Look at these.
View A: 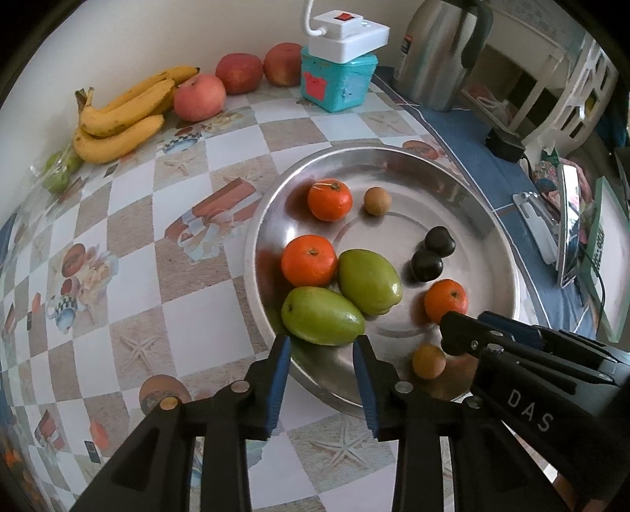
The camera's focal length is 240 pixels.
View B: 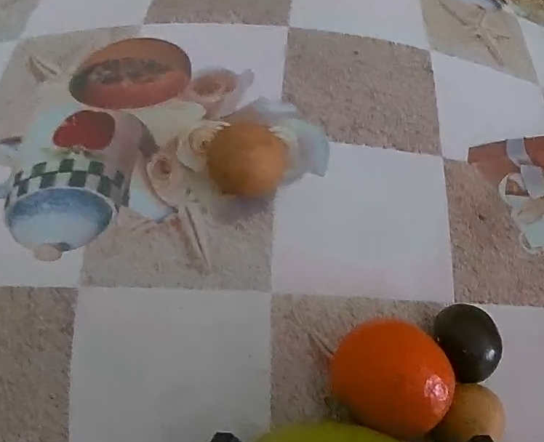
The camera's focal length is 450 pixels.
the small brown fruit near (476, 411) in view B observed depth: 11.1 cm
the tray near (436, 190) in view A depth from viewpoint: 21.1 cm
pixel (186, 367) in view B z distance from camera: 13.1 cm
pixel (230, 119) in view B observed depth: 16.9 cm
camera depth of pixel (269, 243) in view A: 16.8 cm
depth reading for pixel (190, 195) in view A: 19.9 cm
